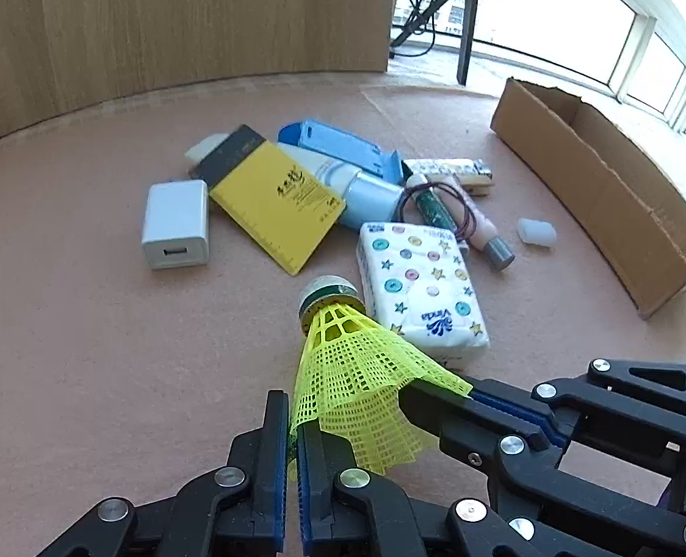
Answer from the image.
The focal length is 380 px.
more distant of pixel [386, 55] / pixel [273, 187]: pixel [386, 55]
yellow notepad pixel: [276, 205]
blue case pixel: [342, 146]
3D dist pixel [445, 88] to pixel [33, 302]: 47.0 cm
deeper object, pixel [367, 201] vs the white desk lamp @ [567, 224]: not in the image
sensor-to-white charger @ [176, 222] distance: 17.5 cm
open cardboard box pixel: [605, 192]
